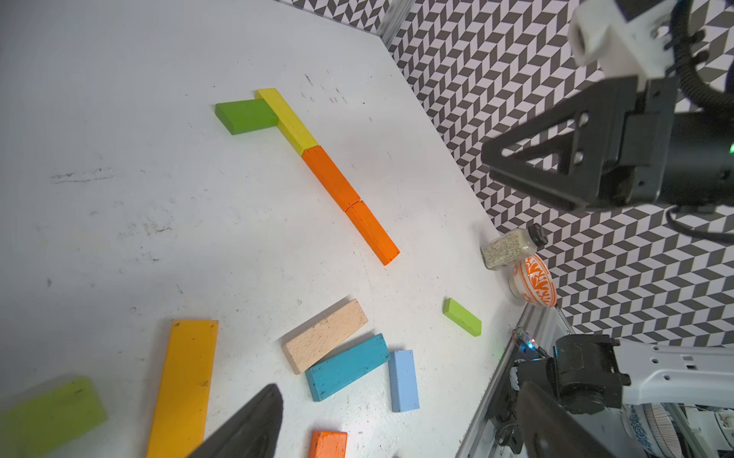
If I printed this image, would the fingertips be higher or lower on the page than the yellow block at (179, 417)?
Higher
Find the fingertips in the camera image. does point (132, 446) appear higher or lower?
Lower
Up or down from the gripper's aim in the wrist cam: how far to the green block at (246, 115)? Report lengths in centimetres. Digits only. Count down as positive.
-7.7
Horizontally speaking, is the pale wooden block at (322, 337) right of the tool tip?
No
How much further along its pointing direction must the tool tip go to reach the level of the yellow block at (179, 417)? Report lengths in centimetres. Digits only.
4.5
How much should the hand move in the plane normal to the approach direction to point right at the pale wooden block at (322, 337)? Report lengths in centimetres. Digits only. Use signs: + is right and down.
[-6.4, 10.9]
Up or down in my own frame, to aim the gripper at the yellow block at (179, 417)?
down
